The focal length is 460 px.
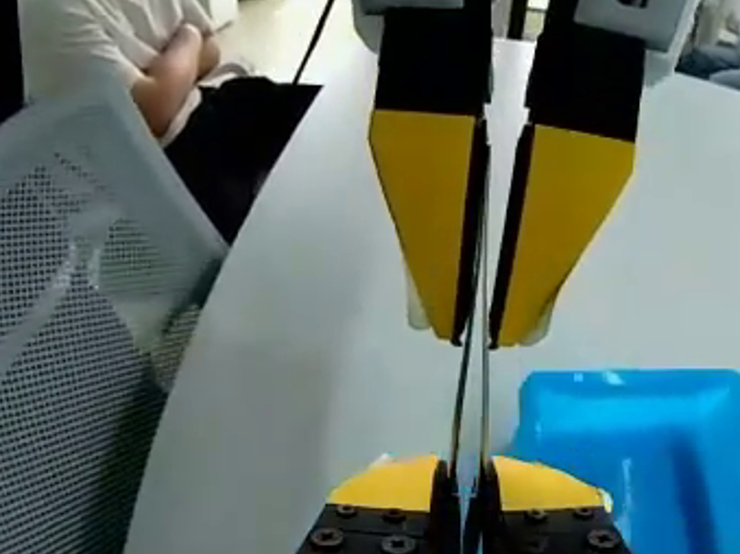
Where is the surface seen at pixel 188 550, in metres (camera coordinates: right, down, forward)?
(-0.096, 0.131, 0.185)

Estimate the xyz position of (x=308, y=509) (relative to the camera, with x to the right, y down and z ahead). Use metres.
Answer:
(-0.034, 0.110, 0.201)

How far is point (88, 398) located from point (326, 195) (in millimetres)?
231

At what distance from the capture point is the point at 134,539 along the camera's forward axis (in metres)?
0.185

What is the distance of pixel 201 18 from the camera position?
0.790 m

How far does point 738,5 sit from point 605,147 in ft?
11.105

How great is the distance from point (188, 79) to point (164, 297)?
604 millimetres

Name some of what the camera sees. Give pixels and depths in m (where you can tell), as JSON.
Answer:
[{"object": "tweezers", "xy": [470, 374]}, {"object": "container", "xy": [662, 461], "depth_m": 0.194}]

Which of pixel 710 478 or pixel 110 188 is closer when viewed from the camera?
pixel 710 478

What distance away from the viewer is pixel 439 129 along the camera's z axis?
8.2 cm

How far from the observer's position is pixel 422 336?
0.266 meters

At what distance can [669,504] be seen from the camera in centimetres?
17.7

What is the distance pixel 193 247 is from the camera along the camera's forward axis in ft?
1.001

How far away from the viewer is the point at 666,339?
25.0 centimetres

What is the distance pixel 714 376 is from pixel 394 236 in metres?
0.226

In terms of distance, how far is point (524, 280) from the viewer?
86 mm

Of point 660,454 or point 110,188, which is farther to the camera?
point 110,188
